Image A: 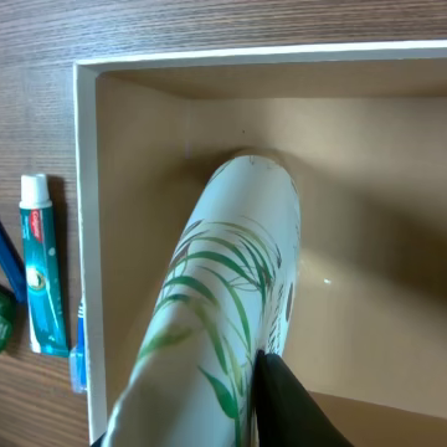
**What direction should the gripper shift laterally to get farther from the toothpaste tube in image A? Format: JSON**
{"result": "right"}

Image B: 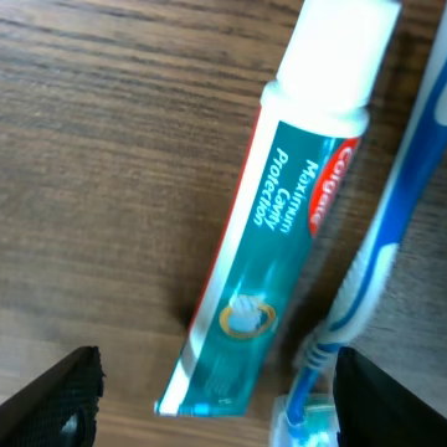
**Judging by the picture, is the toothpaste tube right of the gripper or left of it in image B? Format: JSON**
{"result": "right"}

